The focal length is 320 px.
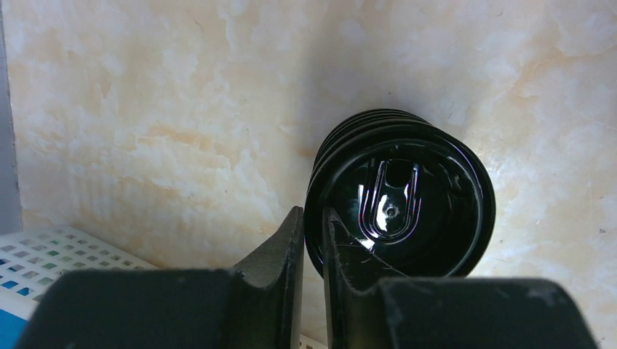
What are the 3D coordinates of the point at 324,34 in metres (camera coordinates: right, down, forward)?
(0.007, -0.090, 0.202)

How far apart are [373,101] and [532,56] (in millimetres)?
98

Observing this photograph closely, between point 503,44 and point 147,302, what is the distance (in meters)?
0.224

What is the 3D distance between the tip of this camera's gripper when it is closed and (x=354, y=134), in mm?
44

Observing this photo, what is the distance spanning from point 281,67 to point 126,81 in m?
0.119

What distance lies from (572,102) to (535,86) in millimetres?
25

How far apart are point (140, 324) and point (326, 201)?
117 millimetres

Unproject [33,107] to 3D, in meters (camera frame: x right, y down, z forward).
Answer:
(-0.227, -0.054, 0.252)

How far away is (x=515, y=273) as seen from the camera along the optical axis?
0.235 meters

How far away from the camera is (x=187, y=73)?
0.733 ft

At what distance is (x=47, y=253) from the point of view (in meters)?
0.237

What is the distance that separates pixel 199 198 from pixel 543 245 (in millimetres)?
263

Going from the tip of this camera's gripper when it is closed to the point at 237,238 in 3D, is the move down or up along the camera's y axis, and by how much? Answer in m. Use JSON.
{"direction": "down", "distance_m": 0.034}

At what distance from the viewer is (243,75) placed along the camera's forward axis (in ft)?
0.715

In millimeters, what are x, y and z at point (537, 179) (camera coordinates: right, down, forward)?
(151, 4, 211)

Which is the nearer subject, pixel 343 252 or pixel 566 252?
pixel 343 252

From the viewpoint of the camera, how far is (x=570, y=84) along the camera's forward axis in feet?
0.623

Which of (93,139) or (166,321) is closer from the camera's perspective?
(166,321)

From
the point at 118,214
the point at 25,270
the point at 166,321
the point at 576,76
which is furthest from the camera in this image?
the point at 118,214

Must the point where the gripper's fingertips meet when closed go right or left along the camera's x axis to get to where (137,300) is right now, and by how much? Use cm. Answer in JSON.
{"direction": "left", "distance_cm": 1.8}

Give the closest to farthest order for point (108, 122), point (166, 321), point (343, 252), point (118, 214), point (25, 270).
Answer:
point (166, 321) < point (343, 252) < point (25, 270) < point (108, 122) < point (118, 214)

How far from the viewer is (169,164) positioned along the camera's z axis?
0.250 metres

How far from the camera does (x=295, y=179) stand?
23.7 centimetres

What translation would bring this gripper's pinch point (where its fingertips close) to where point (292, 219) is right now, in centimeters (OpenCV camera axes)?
(-0.9, 0.0, -1.5)

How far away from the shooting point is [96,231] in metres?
0.283

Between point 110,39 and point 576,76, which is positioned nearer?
point 576,76

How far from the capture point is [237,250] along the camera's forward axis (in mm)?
267
